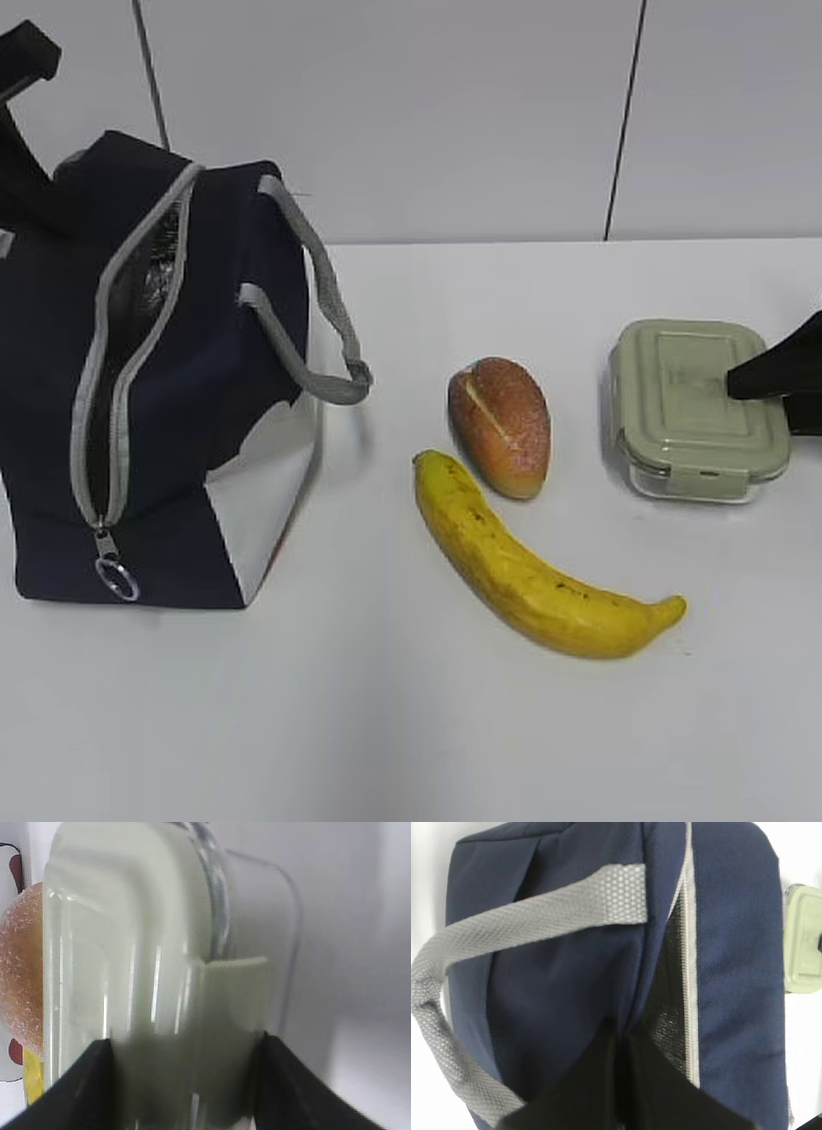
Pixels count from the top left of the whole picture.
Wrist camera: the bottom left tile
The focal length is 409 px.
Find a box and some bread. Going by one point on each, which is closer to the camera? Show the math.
Box: pixel (144, 920), depth ≈ 9.5 cm
Bread: pixel (17, 979), depth ≈ 22.6 cm
Depths: 9.5 < 22.6
Closer: box
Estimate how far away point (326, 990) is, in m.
0.132
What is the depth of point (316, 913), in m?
0.133
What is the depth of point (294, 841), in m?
0.139
